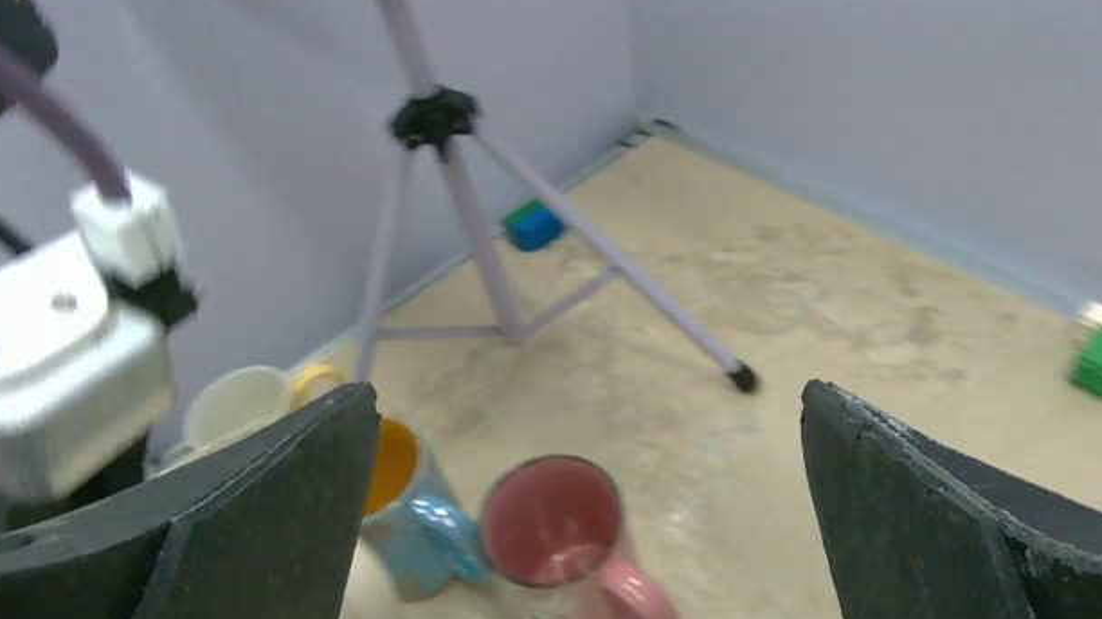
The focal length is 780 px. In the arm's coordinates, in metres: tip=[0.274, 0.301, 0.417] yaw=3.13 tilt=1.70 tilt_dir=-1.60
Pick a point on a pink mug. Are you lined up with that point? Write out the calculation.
Pink mug: at (553, 547)
Where the gripper would land, going straight down: below the picture
Offset right in the picture ≈ -0.085 m
Offset up in the picture ≈ 0.214 m
Picture right, in the arm's axes = (cos(yaw), sin(yaw)) = (cos(3.13), sin(3.13)) = (-1.000, 0.012)
Picture up, in the arm's axes = (-sin(yaw), cos(yaw)) = (-0.012, -1.000)
Move = offset right × picture right + offset up × picture up = -0.085 × (-1.000, 0.012) + 0.214 × (-0.012, -1.000) = (0.082, -0.215) m
New position = tip + move = (0.274, 0.301) + (0.082, -0.215) = (0.356, 0.086) m
Distance to move = √(0.082² + (-0.215)²) = 0.230 m
Lined up (within 0.02 m)? 0.230 ≥ 0.02, so no
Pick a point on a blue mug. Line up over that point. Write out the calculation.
Blue mug: at (418, 533)
Where the gripper would land, going straight down: below the picture
Offset right in the picture ≈ -0.163 m
Offset up in the picture ≈ 0.199 m
Picture right, in the arm's axes = (cos(yaw), sin(yaw)) = (cos(3.13), sin(3.13)) = (-1.000, 0.012)
Picture up, in the arm's axes = (-sin(yaw), cos(yaw)) = (-0.012, -1.000)
Move = offset right × picture right + offset up × picture up = -0.163 × (-1.000, 0.012) + 0.199 × (-0.012, -1.000) = (0.161, -0.201) m
New position = tip + move = (0.274, 0.301) + (0.161, -0.201) = (0.435, 0.100) m
Distance to move = √(0.161² + (-0.201)²) = 0.258 m
Already lined up (within 0.02 m)? 0.258 ≥ 0.02, so no
